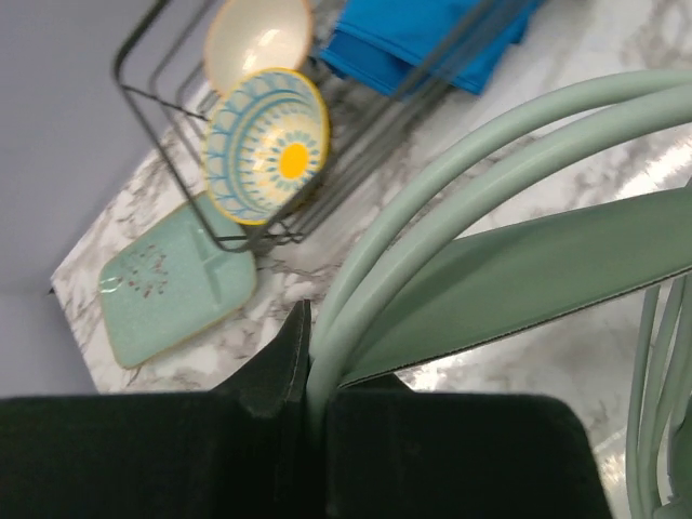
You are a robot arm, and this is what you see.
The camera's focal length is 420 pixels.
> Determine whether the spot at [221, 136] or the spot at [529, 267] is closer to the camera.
spot at [529, 267]
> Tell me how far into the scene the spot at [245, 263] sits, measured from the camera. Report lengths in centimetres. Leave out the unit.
42.6
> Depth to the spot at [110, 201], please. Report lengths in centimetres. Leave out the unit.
55.2
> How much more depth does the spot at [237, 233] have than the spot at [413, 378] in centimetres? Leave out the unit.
6.9
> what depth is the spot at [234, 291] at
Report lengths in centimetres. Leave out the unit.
43.4
